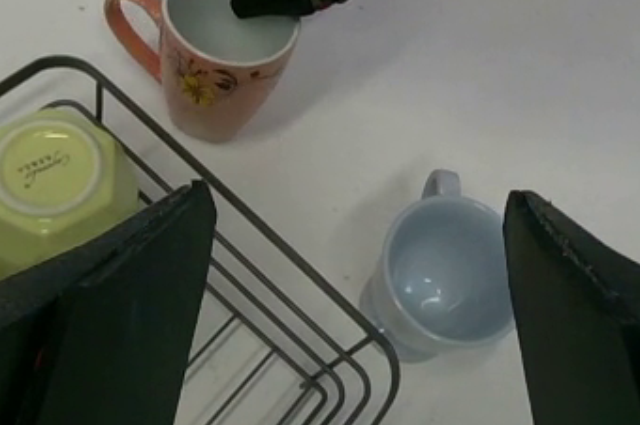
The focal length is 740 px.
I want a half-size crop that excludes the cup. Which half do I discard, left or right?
Left
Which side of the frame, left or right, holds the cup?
Left
